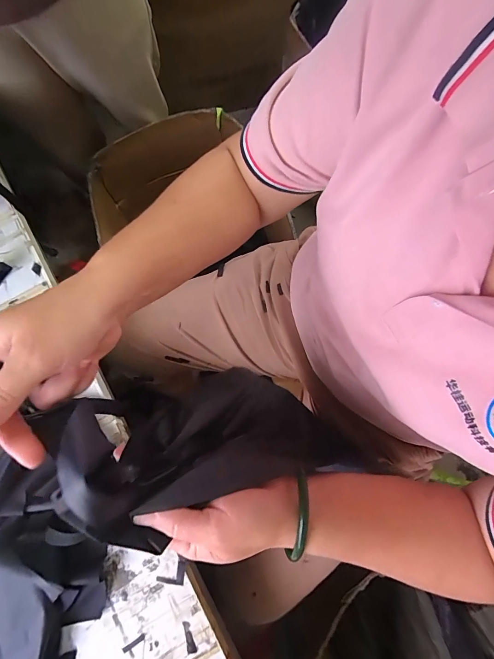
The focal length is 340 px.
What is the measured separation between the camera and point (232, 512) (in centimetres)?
24.1

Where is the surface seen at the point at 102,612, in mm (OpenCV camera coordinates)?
(-165, 321, 382)

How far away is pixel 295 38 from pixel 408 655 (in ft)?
4.87

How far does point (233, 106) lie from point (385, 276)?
4.576 feet

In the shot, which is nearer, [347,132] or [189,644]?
[347,132]

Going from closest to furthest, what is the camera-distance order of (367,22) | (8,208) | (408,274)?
(367,22) < (408,274) < (8,208)

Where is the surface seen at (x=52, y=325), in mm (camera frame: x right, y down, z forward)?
(-122, -3, 210)

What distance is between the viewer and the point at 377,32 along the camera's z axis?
0.647 ft

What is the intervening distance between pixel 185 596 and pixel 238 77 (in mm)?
1516

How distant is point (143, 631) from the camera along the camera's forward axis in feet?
1.25

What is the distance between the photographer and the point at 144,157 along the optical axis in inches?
34.07

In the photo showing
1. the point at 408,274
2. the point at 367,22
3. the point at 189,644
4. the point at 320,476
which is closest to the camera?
the point at 367,22

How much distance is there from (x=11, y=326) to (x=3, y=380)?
0.109 feet

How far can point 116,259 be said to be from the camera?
0.808ft

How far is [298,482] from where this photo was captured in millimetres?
282

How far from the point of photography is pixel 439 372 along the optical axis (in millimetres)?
258

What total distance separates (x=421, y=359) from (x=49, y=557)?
44.2cm

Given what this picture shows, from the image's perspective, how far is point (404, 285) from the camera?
0.847ft

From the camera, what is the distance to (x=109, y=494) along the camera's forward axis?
20.0 cm

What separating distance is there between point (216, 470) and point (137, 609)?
266mm

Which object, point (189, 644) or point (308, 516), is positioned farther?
point (189, 644)

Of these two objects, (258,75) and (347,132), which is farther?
(258,75)

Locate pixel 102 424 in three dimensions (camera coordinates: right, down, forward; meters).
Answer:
(-0.184, 0.121, 0.428)
